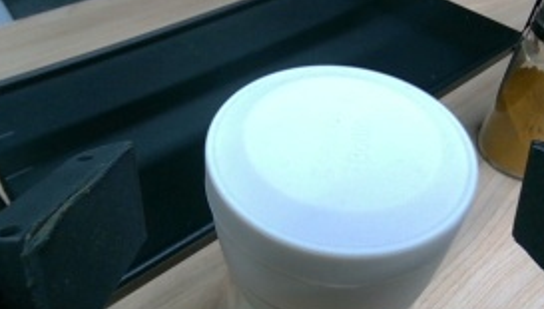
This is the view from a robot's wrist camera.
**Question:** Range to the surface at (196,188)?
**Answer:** 9.5 inches.

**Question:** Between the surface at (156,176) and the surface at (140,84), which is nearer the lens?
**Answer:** The surface at (156,176).

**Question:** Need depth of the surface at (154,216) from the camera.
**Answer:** 9.0 inches.

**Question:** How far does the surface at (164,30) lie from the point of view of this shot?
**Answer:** 15.0 inches.

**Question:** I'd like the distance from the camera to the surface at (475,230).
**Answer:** 8.4 inches.

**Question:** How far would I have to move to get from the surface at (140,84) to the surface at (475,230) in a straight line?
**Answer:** 9.6 inches.

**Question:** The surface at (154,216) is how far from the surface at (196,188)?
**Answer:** 1.1 inches.

